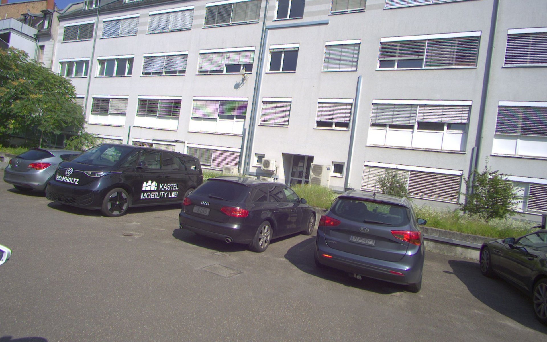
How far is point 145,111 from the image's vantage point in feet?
72.2

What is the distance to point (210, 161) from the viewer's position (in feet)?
59.7

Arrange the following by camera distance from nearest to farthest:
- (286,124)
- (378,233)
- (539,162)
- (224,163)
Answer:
(378,233) → (539,162) → (286,124) → (224,163)

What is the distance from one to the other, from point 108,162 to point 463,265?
9.33 m

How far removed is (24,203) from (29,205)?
29cm

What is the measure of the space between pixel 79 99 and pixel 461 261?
28.3 meters

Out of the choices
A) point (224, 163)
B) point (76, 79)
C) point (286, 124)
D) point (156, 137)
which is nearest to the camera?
point (286, 124)

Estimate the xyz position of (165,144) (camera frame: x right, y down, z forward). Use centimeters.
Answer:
(-767, -231, 1977)

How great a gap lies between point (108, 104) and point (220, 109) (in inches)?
518

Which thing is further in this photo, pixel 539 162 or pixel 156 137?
pixel 156 137

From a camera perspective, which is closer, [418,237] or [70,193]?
[418,237]

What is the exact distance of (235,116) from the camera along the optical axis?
58.0ft

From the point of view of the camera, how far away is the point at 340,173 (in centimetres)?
1497

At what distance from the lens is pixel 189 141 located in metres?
18.9

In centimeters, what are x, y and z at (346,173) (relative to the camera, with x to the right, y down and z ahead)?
(371, -25, 1466)

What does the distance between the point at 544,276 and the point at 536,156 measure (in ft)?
34.4

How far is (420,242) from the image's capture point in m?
4.17

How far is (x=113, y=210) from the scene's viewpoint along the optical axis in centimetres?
720

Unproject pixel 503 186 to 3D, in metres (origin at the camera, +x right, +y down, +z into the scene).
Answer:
(8.52, 0.27, 10.46)

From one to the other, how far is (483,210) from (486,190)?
76 cm

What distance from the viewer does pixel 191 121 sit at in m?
19.0

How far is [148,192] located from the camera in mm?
8071

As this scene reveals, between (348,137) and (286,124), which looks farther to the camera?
(286,124)
